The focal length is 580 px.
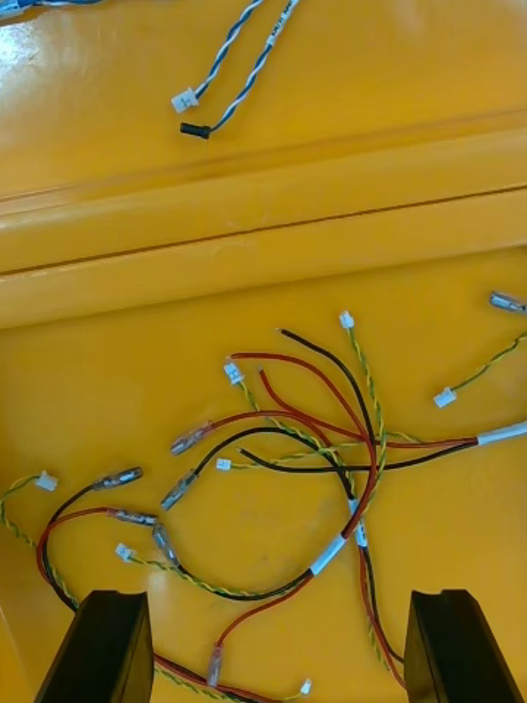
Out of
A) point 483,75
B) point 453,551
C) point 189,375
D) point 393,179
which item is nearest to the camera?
point 393,179

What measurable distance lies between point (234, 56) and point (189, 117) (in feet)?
0.086

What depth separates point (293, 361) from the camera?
0.234 meters

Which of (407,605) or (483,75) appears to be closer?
(483,75)

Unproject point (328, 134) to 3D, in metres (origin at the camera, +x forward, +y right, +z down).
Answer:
(0.204, 0.023, -0.078)

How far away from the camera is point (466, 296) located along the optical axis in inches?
8.73

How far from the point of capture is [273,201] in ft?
0.499

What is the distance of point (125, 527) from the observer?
26.3 centimetres

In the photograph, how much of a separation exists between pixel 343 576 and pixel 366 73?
0.212 meters

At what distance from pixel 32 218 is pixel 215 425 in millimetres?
117

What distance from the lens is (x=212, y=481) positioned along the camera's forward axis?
25.3cm

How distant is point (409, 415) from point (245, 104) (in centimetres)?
13.8

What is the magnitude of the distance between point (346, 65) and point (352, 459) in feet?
0.505

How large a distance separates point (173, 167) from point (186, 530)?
0.514 feet

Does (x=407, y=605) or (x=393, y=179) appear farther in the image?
(x=407, y=605)

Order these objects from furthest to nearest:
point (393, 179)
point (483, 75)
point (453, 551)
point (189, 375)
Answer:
point (453, 551) → point (189, 375) → point (483, 75) → point (393, 179)

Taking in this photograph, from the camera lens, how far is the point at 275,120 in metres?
0.203

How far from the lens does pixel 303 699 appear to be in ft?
0.962

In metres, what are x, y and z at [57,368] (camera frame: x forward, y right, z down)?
(0.239, -0.084, 0.007)

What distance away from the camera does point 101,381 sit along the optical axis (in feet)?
0.788

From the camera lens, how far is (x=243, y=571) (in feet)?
0.882

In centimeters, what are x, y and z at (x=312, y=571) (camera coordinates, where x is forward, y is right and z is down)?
(26.2, 2.2, 9.9)

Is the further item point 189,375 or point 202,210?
point 189,375
